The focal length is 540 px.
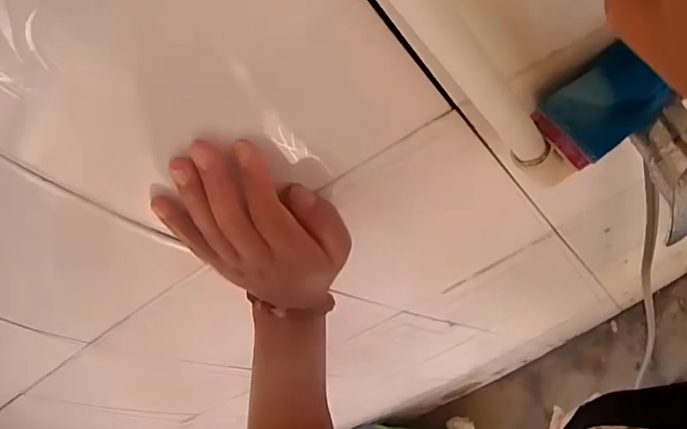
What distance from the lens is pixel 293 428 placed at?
0.377m

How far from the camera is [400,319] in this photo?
0.648m

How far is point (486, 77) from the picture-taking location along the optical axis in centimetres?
27.3

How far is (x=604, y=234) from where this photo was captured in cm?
61.0

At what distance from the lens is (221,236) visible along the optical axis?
12.44 inches

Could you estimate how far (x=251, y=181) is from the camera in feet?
0.966

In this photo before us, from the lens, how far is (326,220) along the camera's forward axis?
0.345 meters
